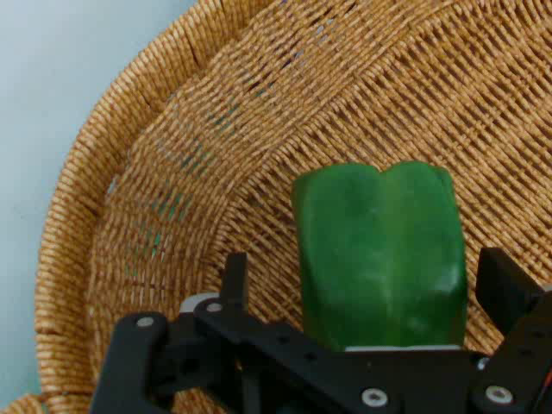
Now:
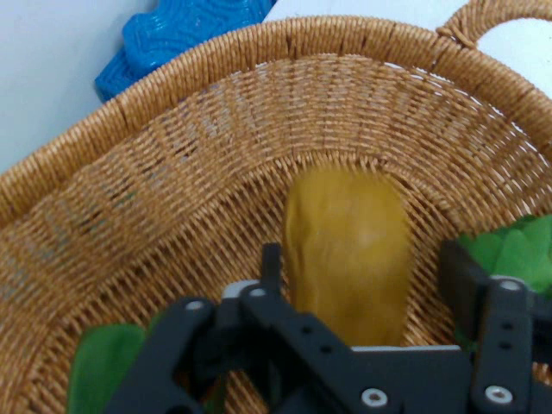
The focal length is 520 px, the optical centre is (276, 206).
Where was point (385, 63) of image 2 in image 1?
out of view
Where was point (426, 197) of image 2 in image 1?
out of view
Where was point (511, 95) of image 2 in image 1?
out of view
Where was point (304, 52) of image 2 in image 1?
out of view
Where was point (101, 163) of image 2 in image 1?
[276, 7]
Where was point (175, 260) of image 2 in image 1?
[354, 123]
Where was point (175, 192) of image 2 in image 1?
[347, 47]
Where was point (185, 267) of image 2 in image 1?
[366, 129]
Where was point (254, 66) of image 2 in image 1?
out of view
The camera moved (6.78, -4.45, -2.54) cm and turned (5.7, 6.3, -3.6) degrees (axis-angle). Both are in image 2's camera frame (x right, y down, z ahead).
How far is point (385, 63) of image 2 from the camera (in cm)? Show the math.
Match in image 1: out of view, so can't triangulate
Estimated depth ≈ 29.7 cm
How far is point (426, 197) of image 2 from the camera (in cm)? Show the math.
Match in image 1: out of view, so can't triangulate
Estimated depth ≈ 30.8 cm
